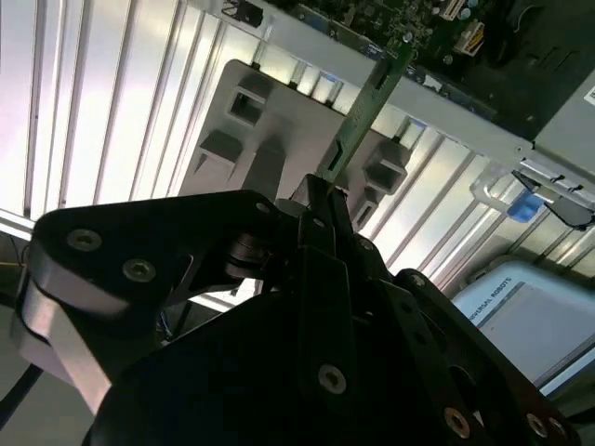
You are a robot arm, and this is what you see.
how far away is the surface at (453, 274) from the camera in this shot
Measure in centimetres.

Roughly 46.7 cm.

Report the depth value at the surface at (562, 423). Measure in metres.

Its depth is about 0.085 m.

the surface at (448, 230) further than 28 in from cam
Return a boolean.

false

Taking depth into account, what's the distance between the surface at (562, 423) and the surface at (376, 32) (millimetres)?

It comes to 312 mm.

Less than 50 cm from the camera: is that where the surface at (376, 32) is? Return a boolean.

true

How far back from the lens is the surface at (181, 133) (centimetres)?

Depth: 39.0 cm.

